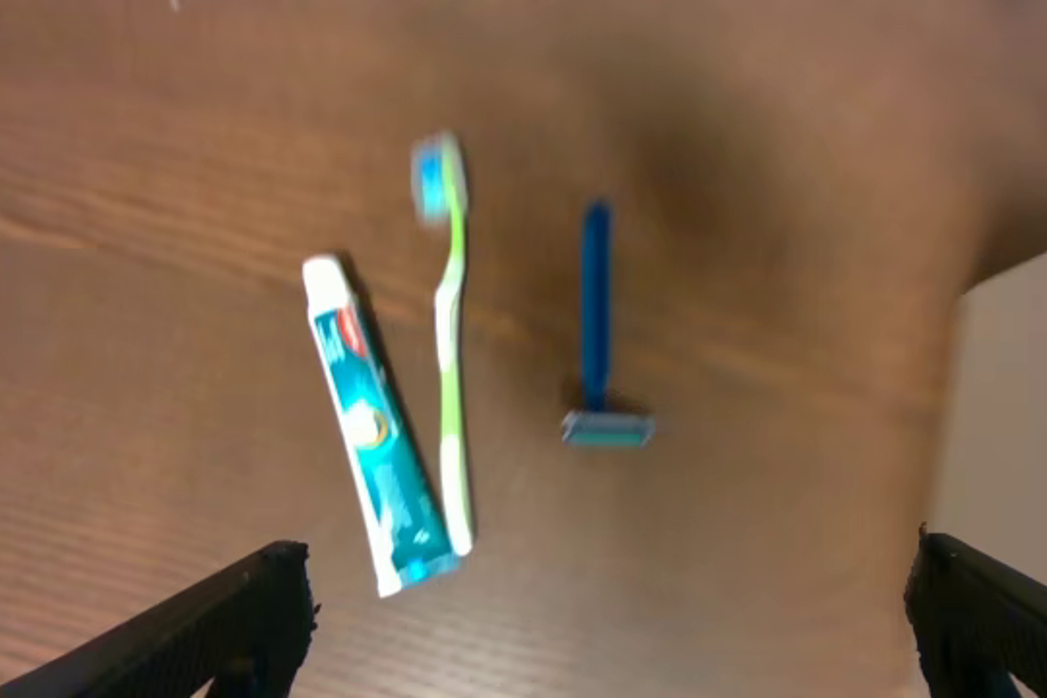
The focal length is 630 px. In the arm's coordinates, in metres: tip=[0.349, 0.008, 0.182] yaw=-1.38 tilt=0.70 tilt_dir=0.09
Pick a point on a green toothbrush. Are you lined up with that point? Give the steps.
Green toothbrush: pixel (441, 192)
Spot straight below the gripper: (559, 529)
Gap right in the picture ≈ -0.059 m
Gap up in the picture ≈ 0.152 m
Picture right, in the arm's axes = (cos(yaw), sin(yaw)) = (cos(-1.38), sin(-1.38)) = (0.190, -0.982)
Picture up, in the arm's axes = (-sin(yaw), cos(yaw)) = (0.982, 0.190)
Move = gap right * picture right + gap up * picture up = -0.059 * (0.190, -0.982) + 0.152 * (0.982, 0.190) = (0.138, 0.087) m
New position = tip + move = (0.349, 0.008) + (0.138, 0.087) = (0.487, 0.095) m
Length of the move = sqrt(0.138^2 + 0.087^2) = 0.163 m
Lined up (within 0.02 m)? 0.163 >= 0.02, so no
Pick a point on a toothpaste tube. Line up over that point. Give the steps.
Toothpaste tube: pixel (410, 543)
Spot straight below the gripper: (559, 529)
Gap right in the picture ≈ -0.063 m
Gap up in the picture ≈ -0.006 m
Picture right, in the arm's axes = (cos(yaw), sin(yaw)) = (cos(-1.38), sin(-1.38)) = (0.190, -0.982)
Picture up, in the arm's axes = (-sin(yaw), cos(yaw)) = (0.982, 0.190)
Move = gap right * picture right + gap up * picture up = -0.063 * (0.190, -0.982) + (-0.006) * (0.982, 0.190) = (-0.018, 0.061) m
New position = tip + move = (0.349, 0.008) + (-0.018, 0.061) = (0.331, 0.069) m
Length of the move = sqrt((-0.018)^2 + 0.061^2) = 0.064 m
Lined up already (within 0.02 m)? 0.064 >= 0.02, so no
